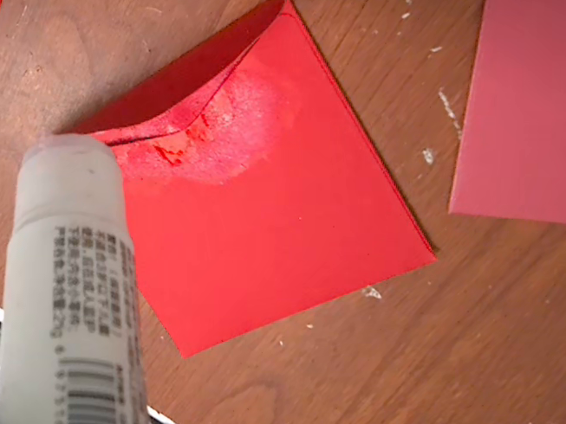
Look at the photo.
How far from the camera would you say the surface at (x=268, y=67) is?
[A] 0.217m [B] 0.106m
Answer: [A] 0.217m
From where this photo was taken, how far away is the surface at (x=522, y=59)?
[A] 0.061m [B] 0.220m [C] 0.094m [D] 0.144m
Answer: [B] 0.220m
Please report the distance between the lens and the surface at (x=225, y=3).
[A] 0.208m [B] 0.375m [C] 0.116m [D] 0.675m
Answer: [A] 0.208m
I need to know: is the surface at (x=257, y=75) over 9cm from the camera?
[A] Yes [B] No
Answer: [A] Yes
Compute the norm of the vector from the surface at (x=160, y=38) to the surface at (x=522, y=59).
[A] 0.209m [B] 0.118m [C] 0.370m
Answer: [B] 0.118m
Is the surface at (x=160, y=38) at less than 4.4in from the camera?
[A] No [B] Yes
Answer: [A] No
